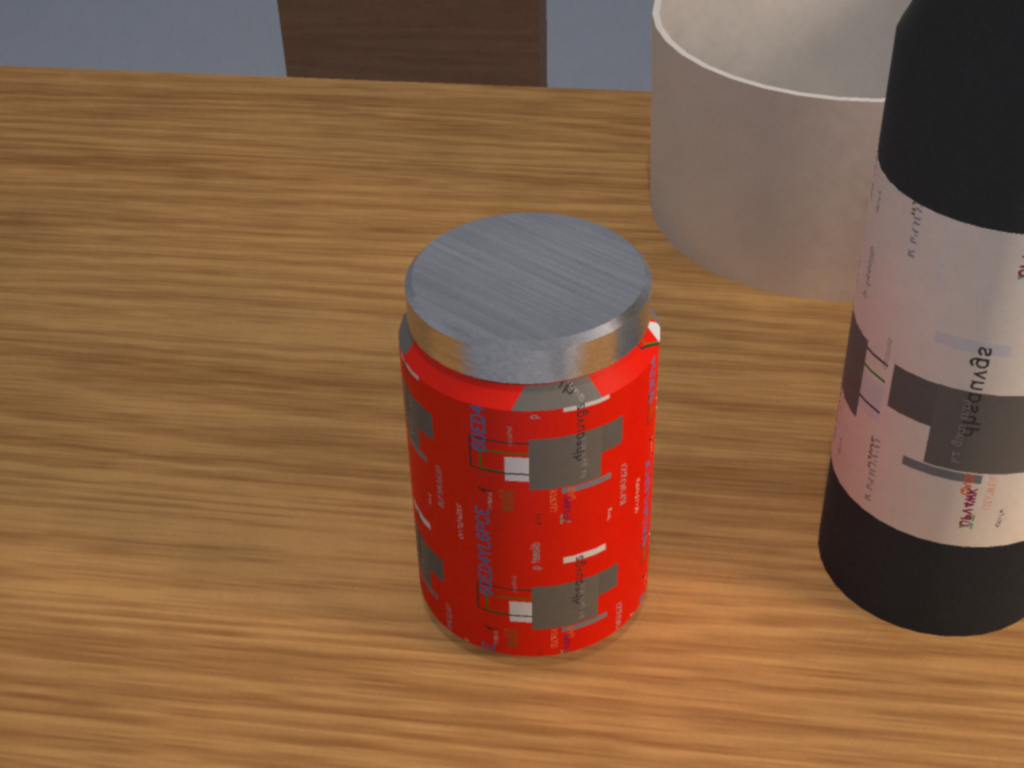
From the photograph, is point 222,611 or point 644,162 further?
point 644,162

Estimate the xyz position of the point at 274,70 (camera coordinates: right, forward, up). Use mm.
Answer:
(-486, 2850, 641)

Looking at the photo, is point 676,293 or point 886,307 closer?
point 886,307

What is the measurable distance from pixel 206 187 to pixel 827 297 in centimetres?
30.8

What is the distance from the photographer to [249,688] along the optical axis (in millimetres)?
437

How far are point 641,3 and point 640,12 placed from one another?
0.164 feet

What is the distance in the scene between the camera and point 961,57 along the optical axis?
1.129 feet

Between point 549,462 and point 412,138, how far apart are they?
37.6 centimetres

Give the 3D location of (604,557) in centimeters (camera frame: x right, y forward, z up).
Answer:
(2.8, 42.0, -5.2)

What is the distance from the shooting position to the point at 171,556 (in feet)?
1.590

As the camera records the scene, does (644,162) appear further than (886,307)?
Yes

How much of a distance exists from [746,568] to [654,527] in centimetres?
3.6

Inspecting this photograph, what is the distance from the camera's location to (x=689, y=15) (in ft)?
2.168

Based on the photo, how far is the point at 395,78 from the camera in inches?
66.36

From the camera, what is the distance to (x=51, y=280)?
24.68 inches

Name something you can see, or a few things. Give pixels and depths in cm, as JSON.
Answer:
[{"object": "jar", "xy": [531, 429], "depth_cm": 38.1}]

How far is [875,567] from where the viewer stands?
444 millimetres

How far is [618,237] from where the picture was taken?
409 mm
